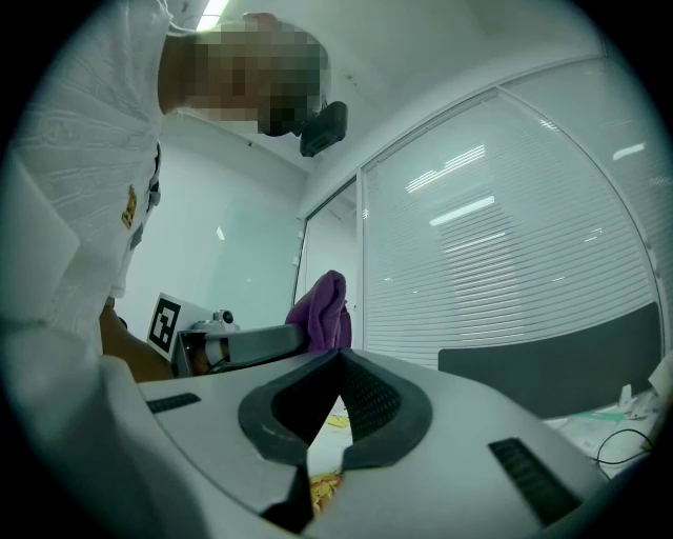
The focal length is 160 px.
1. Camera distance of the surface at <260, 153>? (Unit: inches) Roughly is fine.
Approx. 77 in
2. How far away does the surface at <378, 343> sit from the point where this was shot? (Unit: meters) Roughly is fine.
Approx. 0.70 m
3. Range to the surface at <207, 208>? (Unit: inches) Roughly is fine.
Approx. 54 in
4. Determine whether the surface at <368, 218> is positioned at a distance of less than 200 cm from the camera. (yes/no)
Yes
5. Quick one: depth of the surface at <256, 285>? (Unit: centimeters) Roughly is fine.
Approx. 146 cm
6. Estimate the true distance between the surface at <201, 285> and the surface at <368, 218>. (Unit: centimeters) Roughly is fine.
Approx. 156 cm
